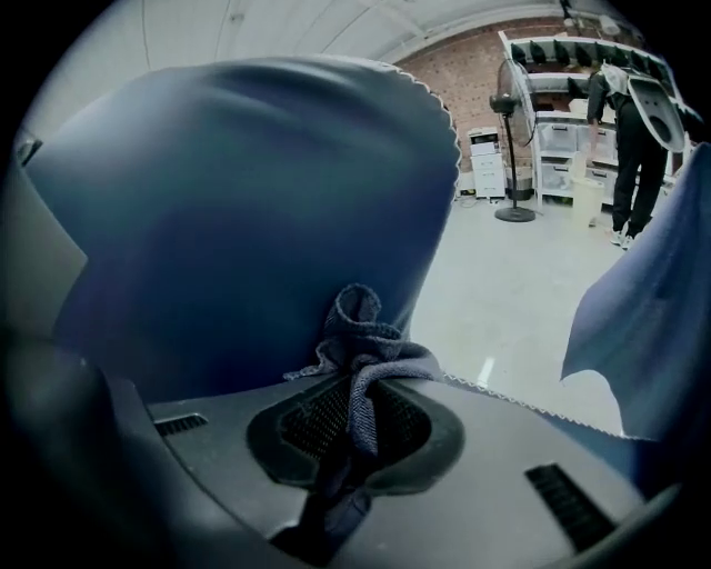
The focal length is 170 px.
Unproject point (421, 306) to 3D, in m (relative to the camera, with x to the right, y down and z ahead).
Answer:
(0.357, 0.116, 0.932)

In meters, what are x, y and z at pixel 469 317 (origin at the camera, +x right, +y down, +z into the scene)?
(0.544, 0.155, 0.743)

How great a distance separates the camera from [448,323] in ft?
2.521

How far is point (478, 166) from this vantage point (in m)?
1.648

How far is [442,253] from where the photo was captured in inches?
49.42

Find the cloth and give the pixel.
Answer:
[358,332]

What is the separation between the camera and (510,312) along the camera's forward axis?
2.124 feet

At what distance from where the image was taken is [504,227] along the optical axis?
120.1 centimetres

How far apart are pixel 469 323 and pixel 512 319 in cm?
21.2

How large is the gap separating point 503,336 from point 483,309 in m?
0.179

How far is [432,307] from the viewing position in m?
0.893

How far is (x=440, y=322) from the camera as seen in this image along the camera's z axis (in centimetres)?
79.5

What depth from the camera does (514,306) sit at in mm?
659
